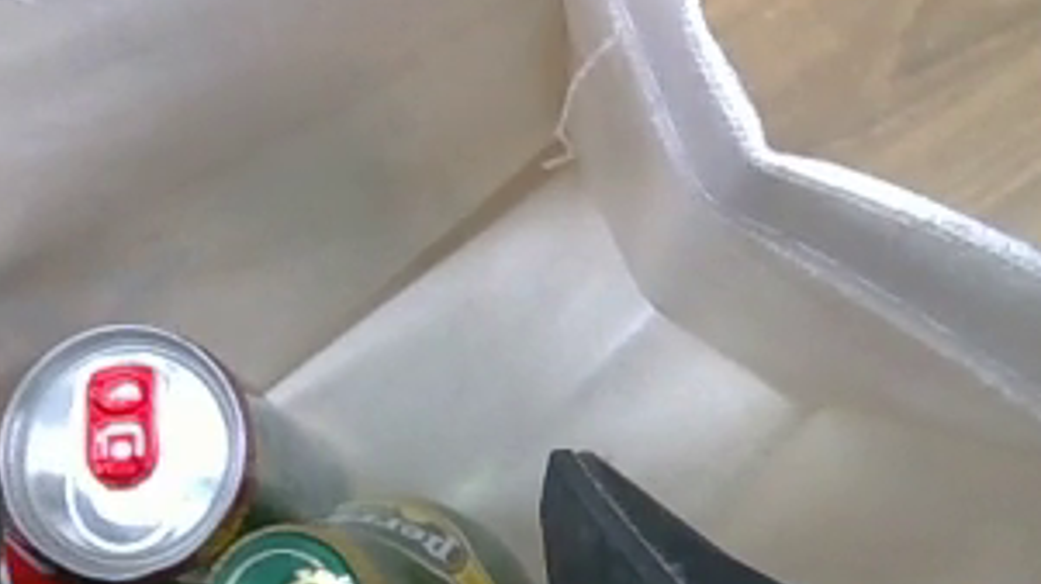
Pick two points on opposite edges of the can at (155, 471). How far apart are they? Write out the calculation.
Real size ≈ 5.0 cm
Edges: (76, 571), (231, 377)
Size in the image = √((231 − 76)² + (571 − 377)²) = 248 px
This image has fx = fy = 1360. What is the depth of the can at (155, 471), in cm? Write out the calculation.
Distance from the camera = focal length × real size ÷ size in the image = 1360 × 5.0 ÷ 248 = 27.4 cm
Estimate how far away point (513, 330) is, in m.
0.401
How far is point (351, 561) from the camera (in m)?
0.207
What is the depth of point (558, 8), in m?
0.324
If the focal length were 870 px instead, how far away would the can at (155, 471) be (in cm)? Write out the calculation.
Distance from the camera = focal length × real size ÷ size in the image = 870 × 5.0 ÷ 248 = 17.5 cm
